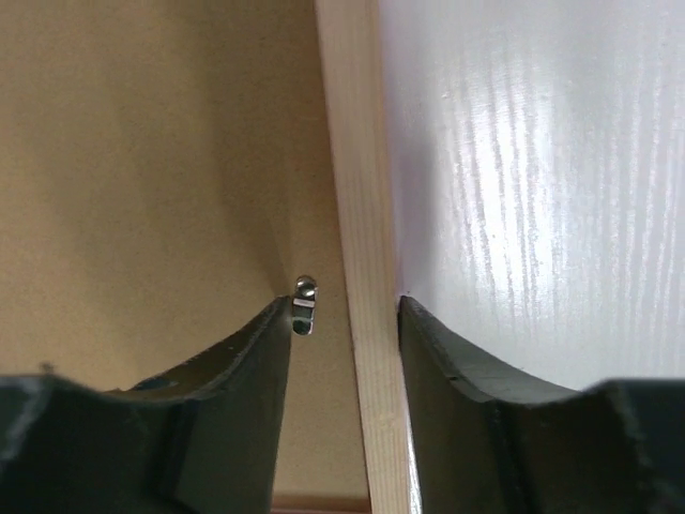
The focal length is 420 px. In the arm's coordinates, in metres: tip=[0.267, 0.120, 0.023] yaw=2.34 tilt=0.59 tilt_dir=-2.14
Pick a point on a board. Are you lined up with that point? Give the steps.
Board: at (150, 161)
Spot straight below the gripper: (344, 307)
Error right in the image ≈ -0.069 m
Error up in the image ≈ 0.051 m
Image right, in the arm's axes = (cos(yaw), sin(yaw)) = (cos(2.34), sin(2.34)) = (-0.696, 0.718)
Image up, in the arm's axes = (-sin(yaw), cos(yaw)) = (-0.718, -0.696)
Move = error right · image right + error up · image up = -0.069 · (-0.696, 0.718) + 0.051 · (-0.718, -0.696) = (0.011, -0.085) m
Goal = tip + move = (0.267, 0.120) + (0.011, -0.085) = (0.278, 0.035) m
Distance to move = √(0.011² + (-0.085)²) = 0.086 m
Lined up (within 0.02 m)? 0.086 ≥ 0.02, so no
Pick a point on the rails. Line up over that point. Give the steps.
Rails: at (304, 291)
Spot straight below the gripper: (344, 307)
Error right in the image ≈ -0.016 m
Error up in the image ≈ 0.002 m
Image right, in the arm's axes = (cos(yaw), sin(yaw)) = (cos(2.34), sin(2.34)) = (-0.696, 0.718)
Image up, in the arm's axes = (-sin(yaw), cos(yaw)) = (-0.718, -0.696)
Move = error right · image right + error up · image up = -0.016 · (-0.696, 0.718) + 0.002 · (-0.718, -0.696) = (0.010, -0.013) m
Goal = tip + move = (0.267, 0.120) + (0.010, -0.013) = (0.277, 0.107) m
Distance to move = √(0.010² + (-0.013)²) = 0.016 m
Lined up before moving (within 0.02 m)? 0.016 < 0.02, so yes
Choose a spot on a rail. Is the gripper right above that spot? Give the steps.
Rail: at (359, 192)
Spot straight below the gripper: (344, 307)
Error right in the image ≈ 0.006 m
Error up in the image ≈ 0.042 m
Image right, in the arm's axes = (cos(yaw), sin(yaw)) = (cos(2.34), sin(2.34)) = (-0.696, 0.718)
Image up, in the arm's axes = (-sin(yaw), cos(yaw)) = (-0.718, -0.696)
Move = error right · image right + error up · image up = 0.006 · (-0.696, 0.718) + 0.042 · (-0.718, -0.696) = (-0.034, -0.025) m
Goal = tip + move = (0.267, 0.120) + (-0.034, -0.025) = (0.233, 0.095) m
Distance to move = √((-0.034)² + (-0.025)²) = 0.042 m
Lined up (within 0.02 m)? 0.042 ≥ 0.02, so no
